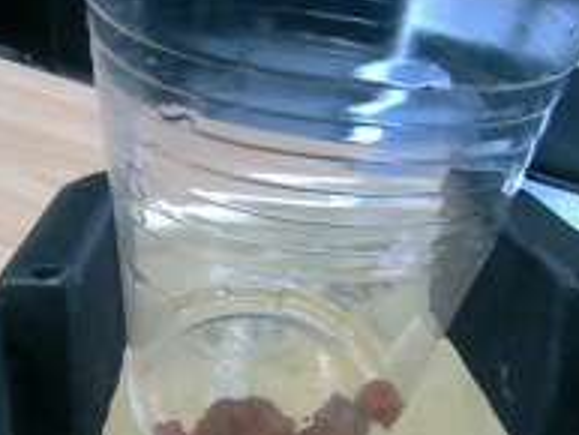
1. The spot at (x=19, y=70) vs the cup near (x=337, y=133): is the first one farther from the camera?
Yes
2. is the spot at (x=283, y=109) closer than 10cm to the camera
Yes
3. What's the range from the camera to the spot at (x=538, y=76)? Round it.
Approx. 0.07m
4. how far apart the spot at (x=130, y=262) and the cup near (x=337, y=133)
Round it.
Approx. 0.03m
